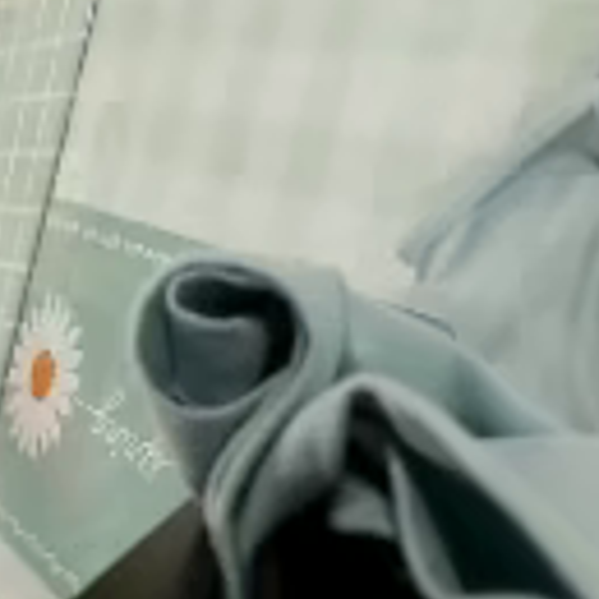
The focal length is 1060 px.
closer to camera (pixel (103, 214) vs pixel (393, 112))	Pixel (393, 112)
Distance (pixel (62, 398), pixel (43, 555))	11.5 cm
viewer distance to pixel (555, 11)	46.5 cm
Euclidean pixel (94, 504)–pixel (103, 214)	21.1 cm
depth at pixel (94, 504)	71.5 cm
